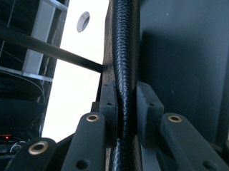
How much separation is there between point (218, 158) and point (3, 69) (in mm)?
1618

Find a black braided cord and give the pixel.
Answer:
(126, 46)

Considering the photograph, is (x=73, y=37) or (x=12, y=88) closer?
(x=73, y=37)

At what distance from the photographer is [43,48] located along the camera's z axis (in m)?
0.143

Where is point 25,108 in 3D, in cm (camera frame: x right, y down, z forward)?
(-86.2, 21.8, 146.7)

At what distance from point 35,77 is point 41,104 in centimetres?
28.6

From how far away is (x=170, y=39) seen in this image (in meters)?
0.197

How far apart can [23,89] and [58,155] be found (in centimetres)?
164.2

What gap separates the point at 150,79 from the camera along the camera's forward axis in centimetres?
20.7

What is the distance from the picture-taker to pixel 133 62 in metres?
0.106

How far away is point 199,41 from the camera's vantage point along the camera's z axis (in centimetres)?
17.3

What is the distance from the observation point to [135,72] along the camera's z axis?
0.346 feet

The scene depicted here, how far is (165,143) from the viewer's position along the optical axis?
0.224 ft

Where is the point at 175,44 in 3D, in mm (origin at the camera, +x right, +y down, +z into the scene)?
(75, -50, 192)

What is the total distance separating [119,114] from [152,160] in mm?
115

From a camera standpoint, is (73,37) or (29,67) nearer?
(73,37)

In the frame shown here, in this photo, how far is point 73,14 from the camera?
0.380m

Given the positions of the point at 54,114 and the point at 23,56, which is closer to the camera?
the point at 54,114
